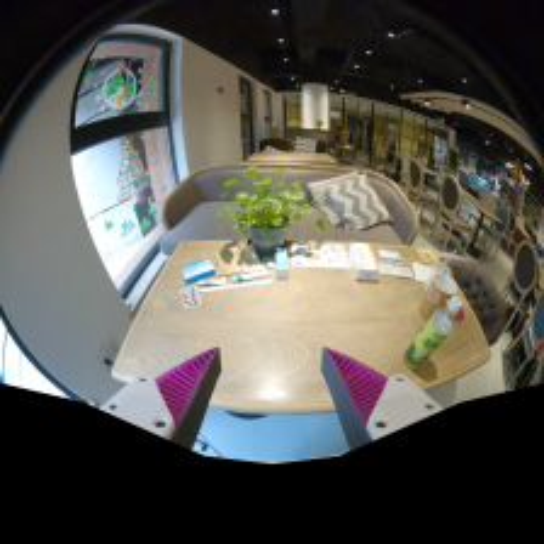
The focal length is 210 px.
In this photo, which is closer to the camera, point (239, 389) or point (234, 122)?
point (239, 389)

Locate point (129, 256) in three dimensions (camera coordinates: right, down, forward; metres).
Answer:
(-0.990, -0.101, 1.218)

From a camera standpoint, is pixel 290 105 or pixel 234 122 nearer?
pixel 234 122

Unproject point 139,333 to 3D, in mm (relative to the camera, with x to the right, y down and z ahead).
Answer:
(-380, 179, 495)

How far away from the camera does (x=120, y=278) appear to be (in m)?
1.12

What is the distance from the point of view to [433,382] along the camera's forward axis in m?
0.35

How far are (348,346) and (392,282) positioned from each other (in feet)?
1.02

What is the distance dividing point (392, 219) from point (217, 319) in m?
1.42

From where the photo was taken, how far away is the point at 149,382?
86mm

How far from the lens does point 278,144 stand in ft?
11.78

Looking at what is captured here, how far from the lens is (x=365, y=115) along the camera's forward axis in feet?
14.64

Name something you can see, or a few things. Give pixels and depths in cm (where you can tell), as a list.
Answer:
- grey sofa (346, 236)
- leafy green potted plant (268, 214): 64.8 cm

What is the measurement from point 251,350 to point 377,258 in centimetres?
57.4

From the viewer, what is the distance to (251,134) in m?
4.00

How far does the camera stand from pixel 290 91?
4.35 metres

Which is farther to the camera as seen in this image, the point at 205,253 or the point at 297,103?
the point at 297,103

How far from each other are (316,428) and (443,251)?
2.57 meters

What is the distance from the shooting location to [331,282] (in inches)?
25.61
